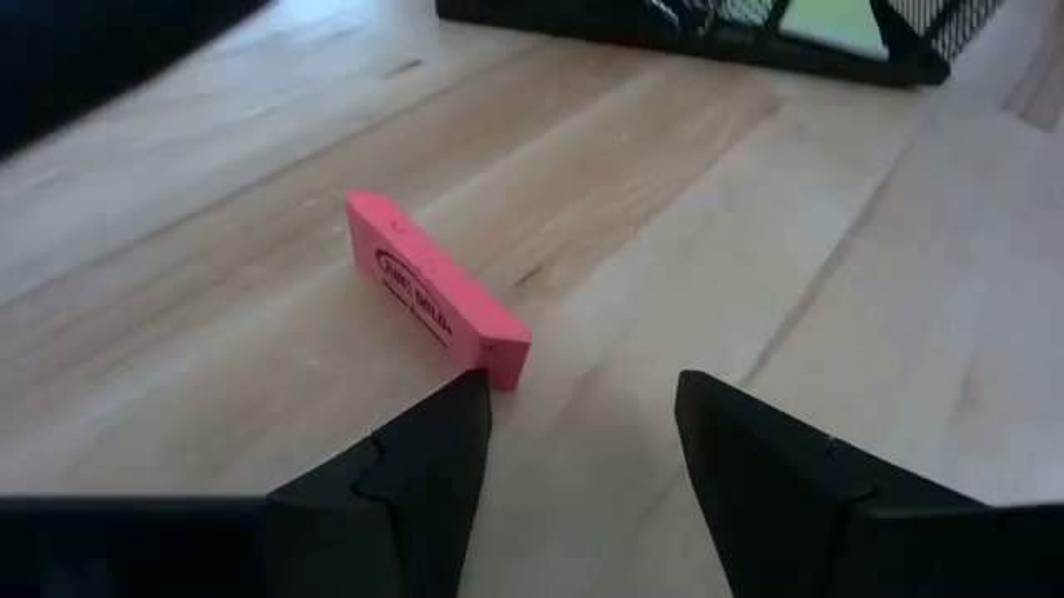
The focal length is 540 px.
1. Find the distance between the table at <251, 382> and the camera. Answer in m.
around 0.087 m
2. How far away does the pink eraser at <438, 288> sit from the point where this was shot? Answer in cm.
around 9.1 cm
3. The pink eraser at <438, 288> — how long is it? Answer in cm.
around 4.4 cm
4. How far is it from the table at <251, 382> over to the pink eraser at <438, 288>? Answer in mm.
around 34 mm
